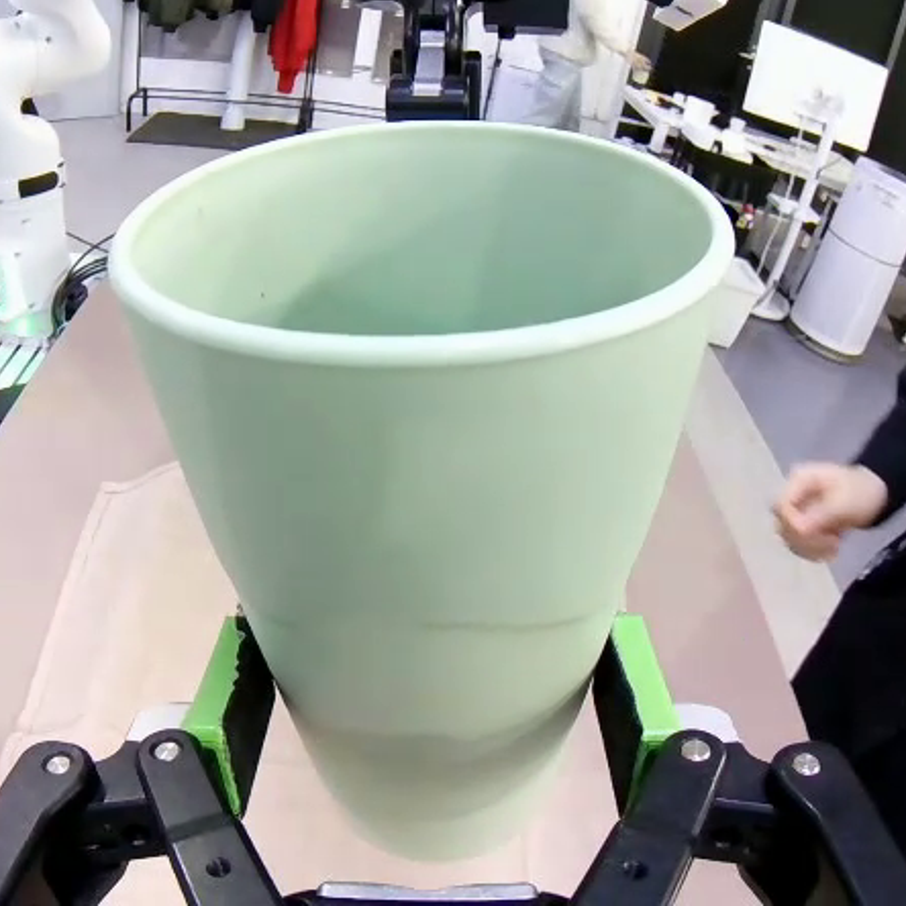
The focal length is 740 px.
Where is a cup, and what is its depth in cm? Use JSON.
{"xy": [425, 419], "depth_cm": 6.3}
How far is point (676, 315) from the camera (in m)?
0.07
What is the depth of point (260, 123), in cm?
379.5
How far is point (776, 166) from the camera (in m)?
2.68
